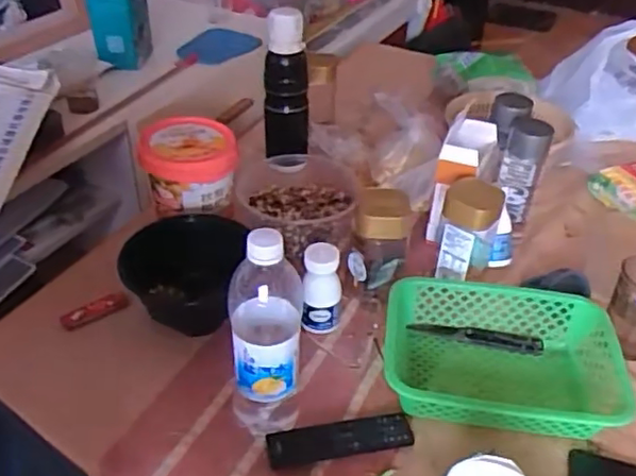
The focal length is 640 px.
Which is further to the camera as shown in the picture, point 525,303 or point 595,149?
point 595,149

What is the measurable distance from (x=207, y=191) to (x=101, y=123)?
22.9 cm

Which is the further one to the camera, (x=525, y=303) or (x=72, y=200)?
(x=72, y=200)

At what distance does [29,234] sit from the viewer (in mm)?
959

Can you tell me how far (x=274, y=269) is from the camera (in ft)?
1.934

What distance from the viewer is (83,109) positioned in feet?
3.231

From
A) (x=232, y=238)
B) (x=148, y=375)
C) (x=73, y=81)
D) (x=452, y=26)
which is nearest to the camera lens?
(x=148, y=375)

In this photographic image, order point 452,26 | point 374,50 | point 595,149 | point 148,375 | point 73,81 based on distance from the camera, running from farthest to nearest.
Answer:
point 452,26 > point 374,50 > point 595,149 > point 73,81 > point 148,375

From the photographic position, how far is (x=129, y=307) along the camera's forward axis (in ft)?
2.566

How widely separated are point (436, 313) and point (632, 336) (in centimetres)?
22.9

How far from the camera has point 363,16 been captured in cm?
164.2

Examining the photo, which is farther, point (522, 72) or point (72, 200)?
point (522, 72)

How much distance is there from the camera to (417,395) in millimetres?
630

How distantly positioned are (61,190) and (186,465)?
1.872 ft

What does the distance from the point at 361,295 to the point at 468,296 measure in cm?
13.3

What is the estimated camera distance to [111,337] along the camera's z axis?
2.505 ft

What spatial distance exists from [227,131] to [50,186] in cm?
32.8

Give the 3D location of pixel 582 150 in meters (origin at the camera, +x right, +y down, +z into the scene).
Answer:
(0.480, -0.159, 1.156)

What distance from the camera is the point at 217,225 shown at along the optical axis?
2.693ft

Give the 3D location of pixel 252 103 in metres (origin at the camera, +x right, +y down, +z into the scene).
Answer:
(-0.123, -0.254, 1.202)

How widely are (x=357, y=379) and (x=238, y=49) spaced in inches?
28.46

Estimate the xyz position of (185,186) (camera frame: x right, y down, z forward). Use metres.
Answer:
(-0.174, -0.068, 0.837)

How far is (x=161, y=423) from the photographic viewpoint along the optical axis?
0.662 meters
